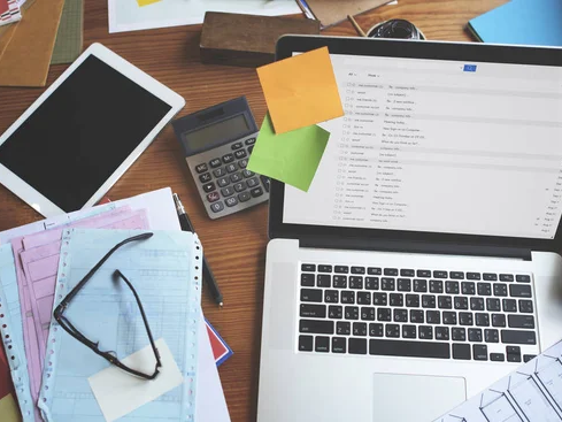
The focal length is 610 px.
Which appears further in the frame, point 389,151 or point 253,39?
point 253,39

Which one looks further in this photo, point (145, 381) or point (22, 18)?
point (22, 18)

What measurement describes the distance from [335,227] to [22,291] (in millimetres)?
394

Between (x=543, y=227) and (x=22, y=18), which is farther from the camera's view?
(x=22, y=18)

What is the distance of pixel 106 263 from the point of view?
2.51ft

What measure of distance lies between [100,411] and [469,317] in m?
0.46

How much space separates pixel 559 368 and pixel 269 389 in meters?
0.36

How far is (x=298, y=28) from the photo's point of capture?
35.0 inches

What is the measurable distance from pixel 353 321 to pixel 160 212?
29 centimetres

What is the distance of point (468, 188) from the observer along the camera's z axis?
0.74 m

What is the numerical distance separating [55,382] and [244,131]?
40 cm

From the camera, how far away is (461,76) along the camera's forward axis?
679 millimetres

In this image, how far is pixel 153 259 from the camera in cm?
77

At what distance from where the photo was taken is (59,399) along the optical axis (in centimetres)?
71

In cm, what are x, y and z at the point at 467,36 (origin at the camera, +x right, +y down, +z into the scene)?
(29, -27, 93)

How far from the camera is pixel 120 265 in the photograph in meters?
0.77

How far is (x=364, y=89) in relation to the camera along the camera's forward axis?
2.28 feet

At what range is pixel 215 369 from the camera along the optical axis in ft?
2.44

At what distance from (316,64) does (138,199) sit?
307 mm

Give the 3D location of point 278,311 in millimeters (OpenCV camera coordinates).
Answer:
(-3, 126, 768)

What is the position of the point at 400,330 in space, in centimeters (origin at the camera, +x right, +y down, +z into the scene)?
(15, 15, 75)
